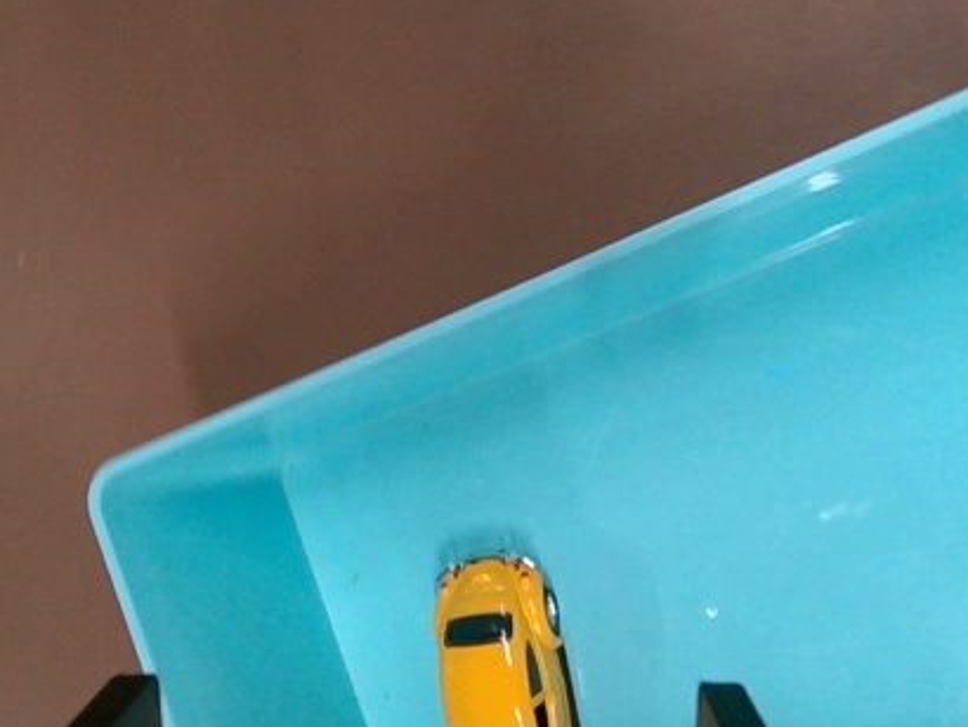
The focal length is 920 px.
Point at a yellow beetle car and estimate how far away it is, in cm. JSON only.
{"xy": [504, 671], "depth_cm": 32.0}
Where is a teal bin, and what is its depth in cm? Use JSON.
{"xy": [872, 442], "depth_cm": 30.9}
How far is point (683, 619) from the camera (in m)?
0.33
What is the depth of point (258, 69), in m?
0.38
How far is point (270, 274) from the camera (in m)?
0.38
